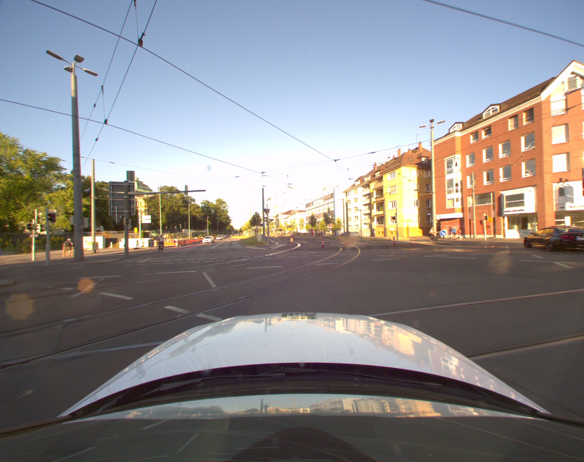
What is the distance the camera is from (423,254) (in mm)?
11917

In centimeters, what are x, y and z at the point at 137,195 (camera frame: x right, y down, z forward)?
(-1320, -282, 1822)

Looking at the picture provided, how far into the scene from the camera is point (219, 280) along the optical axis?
23.6ft

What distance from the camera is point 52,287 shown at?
23.4ft

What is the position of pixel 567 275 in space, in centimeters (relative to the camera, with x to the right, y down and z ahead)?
(795, 132, 640)

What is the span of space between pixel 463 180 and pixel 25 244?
6824 cm

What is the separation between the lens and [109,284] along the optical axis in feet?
23.6

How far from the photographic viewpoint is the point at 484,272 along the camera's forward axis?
22.9ft

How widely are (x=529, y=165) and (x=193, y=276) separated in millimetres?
42077

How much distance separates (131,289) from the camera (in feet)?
20.8

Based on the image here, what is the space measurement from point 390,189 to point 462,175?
15.3 metres

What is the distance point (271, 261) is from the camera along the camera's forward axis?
11.3 meters

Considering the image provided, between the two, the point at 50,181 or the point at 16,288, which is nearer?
the point at 16,288

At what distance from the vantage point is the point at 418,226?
152 feet

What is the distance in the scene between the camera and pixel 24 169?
4096 cm

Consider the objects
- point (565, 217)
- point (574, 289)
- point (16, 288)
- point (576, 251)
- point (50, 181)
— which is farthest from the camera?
point (50, 181)

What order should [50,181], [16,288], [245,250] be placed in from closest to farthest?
[16,288]
[245,250]
[50,181]

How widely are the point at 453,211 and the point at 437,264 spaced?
3360 cm

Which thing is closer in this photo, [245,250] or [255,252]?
[255,252]

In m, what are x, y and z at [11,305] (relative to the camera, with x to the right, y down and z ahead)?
(-6.85, 1.79, 5.26)

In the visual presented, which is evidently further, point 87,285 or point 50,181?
point 50,181

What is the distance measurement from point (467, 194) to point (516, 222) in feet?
23.9

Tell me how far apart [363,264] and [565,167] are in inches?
1302
